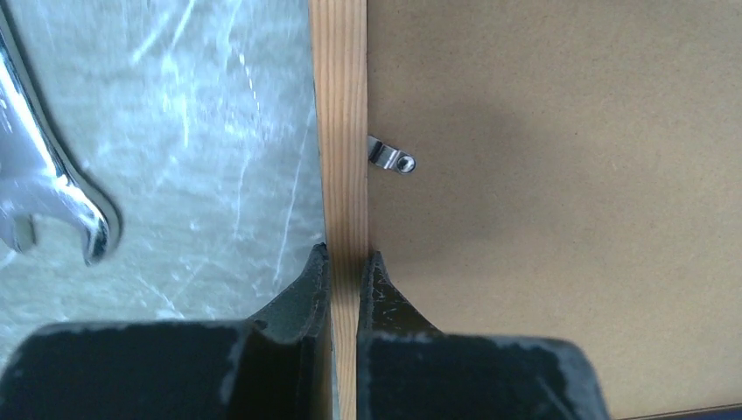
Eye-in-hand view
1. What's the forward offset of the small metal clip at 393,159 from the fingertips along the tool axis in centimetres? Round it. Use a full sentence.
The remaining forward travel before the fingers are even with the small metal clip at 393,159 is 3 cm.
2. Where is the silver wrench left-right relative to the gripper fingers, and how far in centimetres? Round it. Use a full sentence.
The lateral shift required before the jaws line up with the silver wrench is 13 cm to the left.
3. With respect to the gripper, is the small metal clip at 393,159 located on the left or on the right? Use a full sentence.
With respect to the fingers, the small metal clip at 393,159 is located on the right.
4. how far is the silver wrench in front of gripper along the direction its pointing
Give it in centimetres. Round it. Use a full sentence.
In the gripper's forward direction, the gap from the tips to the silver wrench measures 2 cm.
